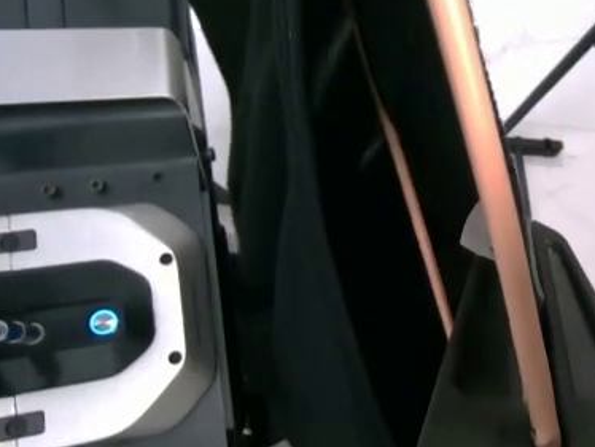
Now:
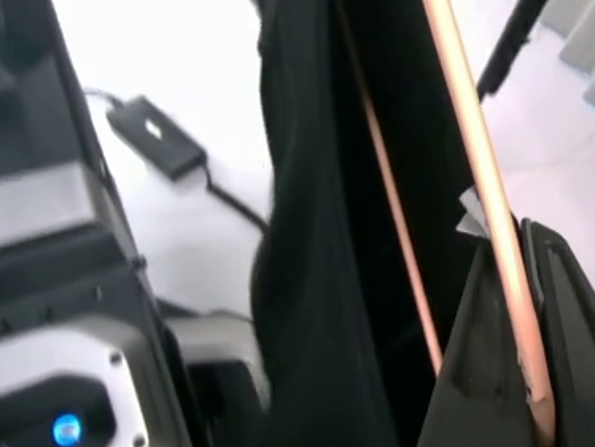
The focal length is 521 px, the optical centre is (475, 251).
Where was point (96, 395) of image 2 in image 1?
[139, 294]
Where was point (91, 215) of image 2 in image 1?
[166, 90]
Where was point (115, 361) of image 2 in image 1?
[165, 263]
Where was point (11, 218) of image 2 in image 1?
[80, 75]
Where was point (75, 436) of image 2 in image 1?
[111, 328]
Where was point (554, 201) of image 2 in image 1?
out of view
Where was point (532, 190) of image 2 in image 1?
out of view
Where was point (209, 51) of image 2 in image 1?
out of view
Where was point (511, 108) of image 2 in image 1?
out of view
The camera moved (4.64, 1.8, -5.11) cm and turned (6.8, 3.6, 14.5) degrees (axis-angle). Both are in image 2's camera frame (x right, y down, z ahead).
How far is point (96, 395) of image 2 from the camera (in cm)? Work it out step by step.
Match in image 1: (139, 294)
Lens distortion: too large to triangulate
Depth ~ 34.9 cm
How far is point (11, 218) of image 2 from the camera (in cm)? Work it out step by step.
Match in image 1: (80, 75)
Lens distortion: too large to triangulate
Depth ~ 36.3 cm
